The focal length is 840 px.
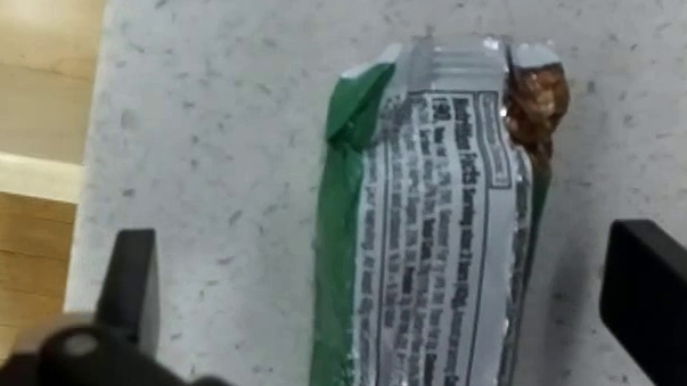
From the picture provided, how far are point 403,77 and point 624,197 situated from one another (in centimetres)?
5.8

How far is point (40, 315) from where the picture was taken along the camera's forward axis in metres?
1.109

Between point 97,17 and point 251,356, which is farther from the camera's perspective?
point 97,17

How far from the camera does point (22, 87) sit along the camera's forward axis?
0.944ft

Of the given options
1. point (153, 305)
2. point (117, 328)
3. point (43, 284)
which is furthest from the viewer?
point (43, 284)

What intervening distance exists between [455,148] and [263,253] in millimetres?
47

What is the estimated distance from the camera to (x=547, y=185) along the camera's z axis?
175 millimetres

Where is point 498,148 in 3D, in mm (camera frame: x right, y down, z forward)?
(29, -9, 165)

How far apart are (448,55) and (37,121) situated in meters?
0.150

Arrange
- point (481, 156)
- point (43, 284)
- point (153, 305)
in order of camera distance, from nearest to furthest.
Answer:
1. point (153, 305)
2. point (481, 156)
3. point (43, 284)

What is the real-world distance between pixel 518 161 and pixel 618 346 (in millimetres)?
63

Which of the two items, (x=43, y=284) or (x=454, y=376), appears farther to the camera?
(x=43, y=284)

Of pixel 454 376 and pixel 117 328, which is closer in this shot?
pixel 117 328

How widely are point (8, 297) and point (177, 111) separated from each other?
103.7cm

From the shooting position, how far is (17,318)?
1.113 m

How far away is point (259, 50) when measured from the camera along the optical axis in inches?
6.50

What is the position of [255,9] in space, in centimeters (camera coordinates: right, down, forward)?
(-1.7, -3.6, 16.2)

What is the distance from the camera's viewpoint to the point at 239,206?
175mm

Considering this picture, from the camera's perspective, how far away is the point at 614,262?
167 millimetres

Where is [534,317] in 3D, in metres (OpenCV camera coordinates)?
(0.042, 0.028, 0.197)

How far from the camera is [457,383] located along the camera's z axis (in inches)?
6.77

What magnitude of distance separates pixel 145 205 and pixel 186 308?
0.084ft

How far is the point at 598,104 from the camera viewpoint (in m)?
0.180
